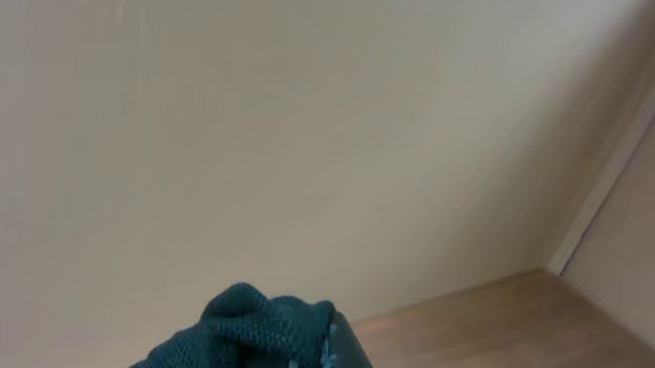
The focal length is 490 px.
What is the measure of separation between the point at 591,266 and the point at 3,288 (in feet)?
3.263

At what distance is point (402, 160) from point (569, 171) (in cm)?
40.0

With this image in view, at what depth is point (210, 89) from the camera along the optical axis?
0.477 metres

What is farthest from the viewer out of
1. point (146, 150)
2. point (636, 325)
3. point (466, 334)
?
point (636, 325)

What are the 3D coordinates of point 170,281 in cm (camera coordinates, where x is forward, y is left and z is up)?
(59.5, 19.1, -11.8)

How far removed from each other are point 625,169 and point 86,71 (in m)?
0.909

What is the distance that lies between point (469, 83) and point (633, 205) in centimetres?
49.2

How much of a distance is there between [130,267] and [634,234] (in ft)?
2.851

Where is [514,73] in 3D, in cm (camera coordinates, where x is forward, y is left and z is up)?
(67.2, -25.7, 15.3)

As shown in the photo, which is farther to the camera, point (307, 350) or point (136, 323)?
point (136, 323)

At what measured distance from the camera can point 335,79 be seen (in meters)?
0.539

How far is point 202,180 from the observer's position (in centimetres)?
53.4

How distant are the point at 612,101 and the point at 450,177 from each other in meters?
0.334

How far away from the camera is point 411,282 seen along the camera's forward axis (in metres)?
0.849

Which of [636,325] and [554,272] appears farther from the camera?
[554,272]

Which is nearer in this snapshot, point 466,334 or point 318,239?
point 318,239

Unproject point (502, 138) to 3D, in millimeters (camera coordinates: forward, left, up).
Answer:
(741, -263, 70)

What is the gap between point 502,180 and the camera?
2.641 feet

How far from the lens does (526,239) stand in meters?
0.950

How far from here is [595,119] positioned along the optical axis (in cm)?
83.3

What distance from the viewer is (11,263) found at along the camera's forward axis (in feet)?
1.594

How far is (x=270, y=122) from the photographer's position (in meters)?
0.533

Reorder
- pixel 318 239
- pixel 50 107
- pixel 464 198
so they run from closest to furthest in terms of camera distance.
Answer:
pixel 50 107 < pixel 318 239 < pixel 464 198
